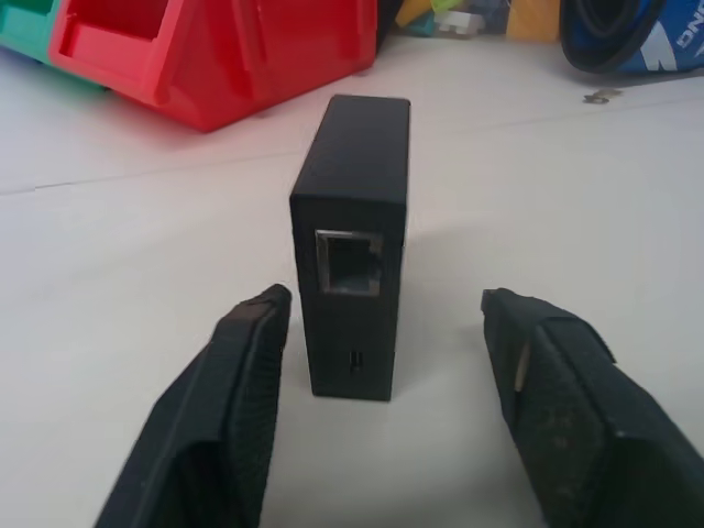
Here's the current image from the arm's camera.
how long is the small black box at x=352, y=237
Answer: approx. 75 mm
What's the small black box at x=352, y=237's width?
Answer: approx. 20 mm
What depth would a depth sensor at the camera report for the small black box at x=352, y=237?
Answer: approx. 78 mm
